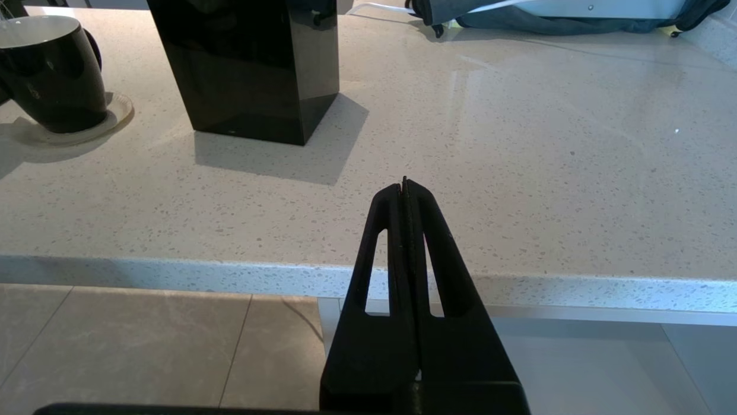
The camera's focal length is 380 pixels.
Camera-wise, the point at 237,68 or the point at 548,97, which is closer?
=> the point at 237,68
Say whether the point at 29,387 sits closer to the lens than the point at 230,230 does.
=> no
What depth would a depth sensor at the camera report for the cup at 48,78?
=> about 36.3 cm
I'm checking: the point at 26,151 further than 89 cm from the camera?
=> no
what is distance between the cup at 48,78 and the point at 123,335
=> about 106.6 cm
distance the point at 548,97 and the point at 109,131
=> about 51.5 cm
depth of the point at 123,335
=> about 117.7 cm
